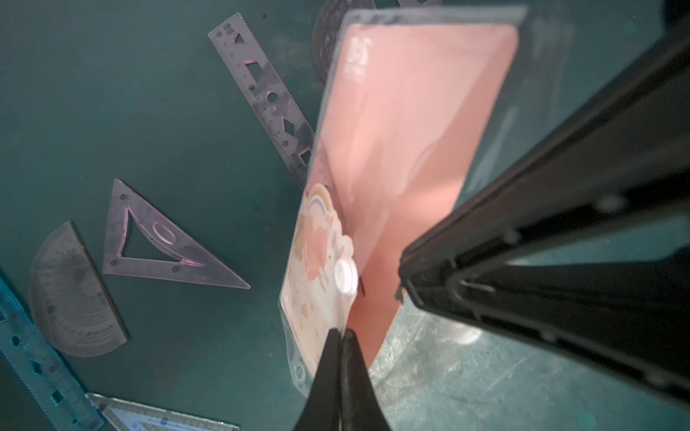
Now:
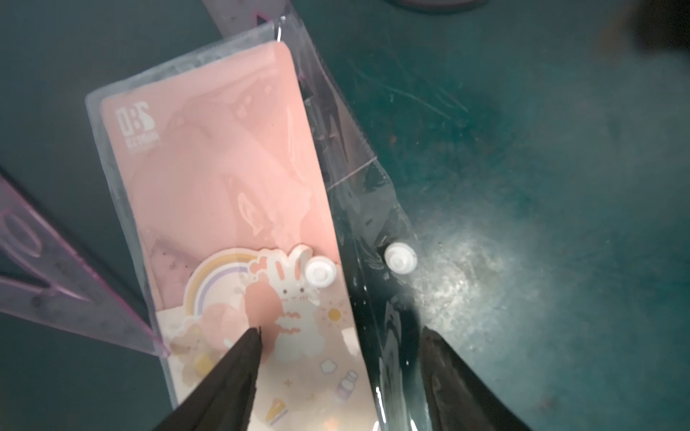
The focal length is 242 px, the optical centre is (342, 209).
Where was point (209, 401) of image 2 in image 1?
on the gripper
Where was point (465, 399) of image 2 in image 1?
on the gripper
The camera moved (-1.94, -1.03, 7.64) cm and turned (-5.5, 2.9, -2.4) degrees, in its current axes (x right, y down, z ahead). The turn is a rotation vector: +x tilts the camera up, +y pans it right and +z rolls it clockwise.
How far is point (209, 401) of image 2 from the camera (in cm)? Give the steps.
Same point in image 1: it moves with the camera, so can't triangulate
Estimated depth: about 6.0 cm
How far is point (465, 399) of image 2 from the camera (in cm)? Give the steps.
Same point in image 1: it moves with the camera, so can't triangulate
Estimated depth: about 6.2 cm
